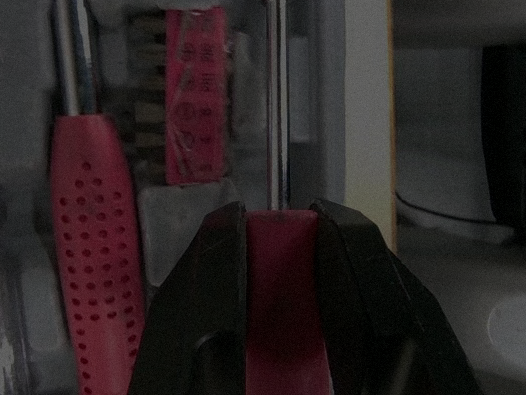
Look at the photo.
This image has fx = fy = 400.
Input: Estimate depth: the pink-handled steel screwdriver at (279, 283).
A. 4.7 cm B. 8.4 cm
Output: B
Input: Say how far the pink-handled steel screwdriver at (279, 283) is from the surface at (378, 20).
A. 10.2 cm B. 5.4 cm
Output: A
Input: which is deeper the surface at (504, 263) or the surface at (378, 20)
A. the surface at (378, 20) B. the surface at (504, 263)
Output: B
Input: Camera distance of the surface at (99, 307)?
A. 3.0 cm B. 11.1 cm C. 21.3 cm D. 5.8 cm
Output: B
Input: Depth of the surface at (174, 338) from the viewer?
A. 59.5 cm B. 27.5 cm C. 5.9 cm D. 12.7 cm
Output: C
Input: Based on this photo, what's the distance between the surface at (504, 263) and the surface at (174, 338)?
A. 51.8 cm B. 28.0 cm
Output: B
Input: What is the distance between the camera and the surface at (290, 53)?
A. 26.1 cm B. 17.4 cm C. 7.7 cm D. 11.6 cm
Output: D
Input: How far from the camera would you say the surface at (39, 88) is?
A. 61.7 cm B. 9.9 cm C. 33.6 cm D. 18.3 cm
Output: B
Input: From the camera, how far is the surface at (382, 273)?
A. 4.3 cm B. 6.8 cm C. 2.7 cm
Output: B
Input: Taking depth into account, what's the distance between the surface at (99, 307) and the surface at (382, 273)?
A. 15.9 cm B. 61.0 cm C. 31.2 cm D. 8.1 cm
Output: D
